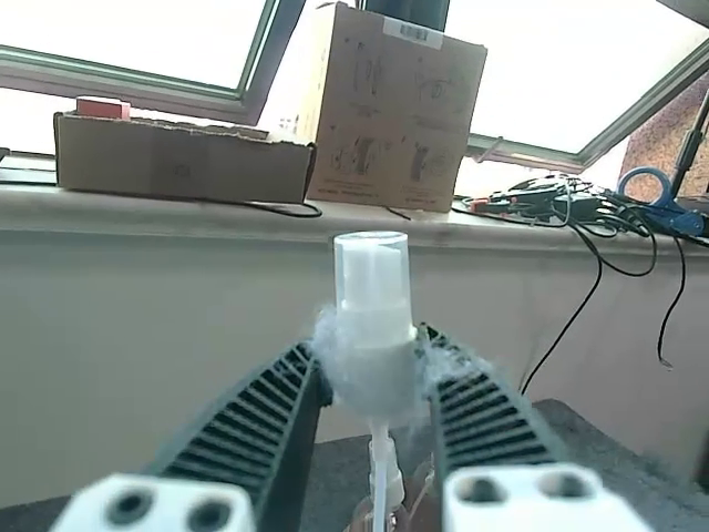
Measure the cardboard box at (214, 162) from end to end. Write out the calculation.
Real size ≈ 18.9 cm
Endpoints: (56, 150), (310, 170)
Size in pixels = √((310 - 56)² + (170 - 150)²) = 255 px
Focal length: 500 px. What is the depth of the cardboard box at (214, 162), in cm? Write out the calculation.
Distance from the camera = focal length × real size / size in pixels = 500 × 18.9 / 255 = 37.1 cm
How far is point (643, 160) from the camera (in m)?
1.215
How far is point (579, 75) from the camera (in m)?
1.050
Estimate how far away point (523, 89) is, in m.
1.001
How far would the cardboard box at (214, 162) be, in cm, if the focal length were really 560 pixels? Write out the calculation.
Distance from the camera = focal length × real size / size in pixels = 560 × 18.9 / 255 = 41.5 cm
